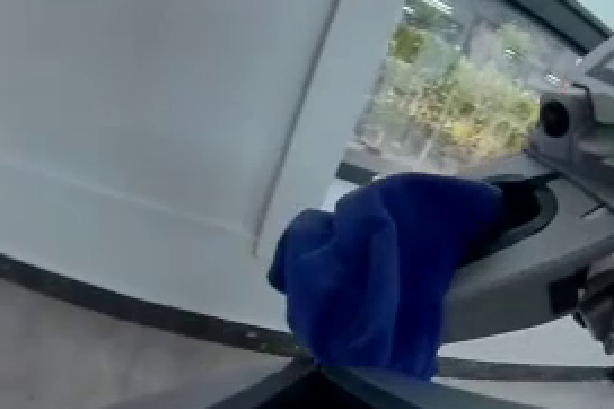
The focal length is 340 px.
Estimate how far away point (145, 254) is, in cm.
66.9
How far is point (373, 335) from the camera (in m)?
0.100
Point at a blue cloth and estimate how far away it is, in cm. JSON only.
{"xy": [366, 274], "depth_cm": 10.6}
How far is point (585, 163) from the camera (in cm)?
12.5
